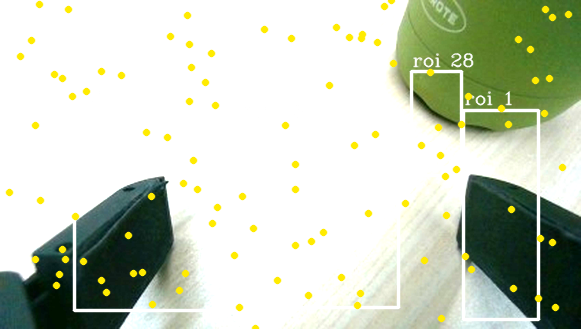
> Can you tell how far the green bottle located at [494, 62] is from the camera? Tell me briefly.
I'd say 87 millimeters.
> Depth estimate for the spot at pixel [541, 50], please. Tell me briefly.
That's 79 millimeters.
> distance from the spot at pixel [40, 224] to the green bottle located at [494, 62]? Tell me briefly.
Roughly 153 millimeters.
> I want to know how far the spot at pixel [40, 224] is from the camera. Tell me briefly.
Around 99 millimeters.
